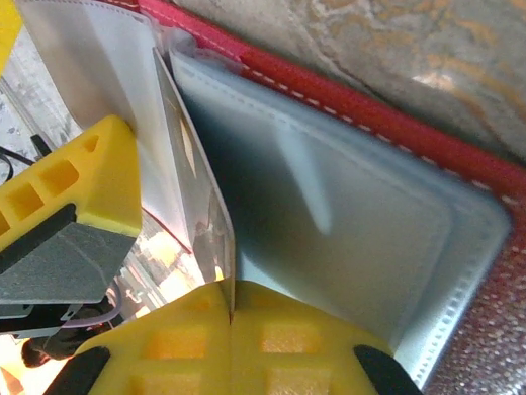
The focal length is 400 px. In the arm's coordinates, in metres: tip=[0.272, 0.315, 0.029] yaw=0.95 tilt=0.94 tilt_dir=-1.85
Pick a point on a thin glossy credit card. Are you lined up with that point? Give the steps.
Thin glossy credit card: pixel (197, 174)
Spot straight below the gripper: (266, 275)
Error right in the picture ≈ -0.018 m
Error up in the picture ≈ 0.025 m
Picture right, in the arm's axes = (cos(yaw), sin(yaw)) = (cos(0.95), sin(0.95)) = (0.582, 0.813)
Picture up, in the arm's axes = (-sin(yaw), cos(yaw)) = (-0.813, 0.582)
Move = error right · picture right + error up · picture up = -0.018 · (0.582, 0.813) + 0.025 · (-0.813, 0.582) = (-0.031, 0.000) m
Target = tip + move = (0.272, 0.315) + (-0.031, 0.000) = (0.241, 0.315) m
Length of the move = √((-0.031)² + 0.000²) = 0.031 m
Lined up (within 0.02 m)? 0.031 ≥ 0.02, so no
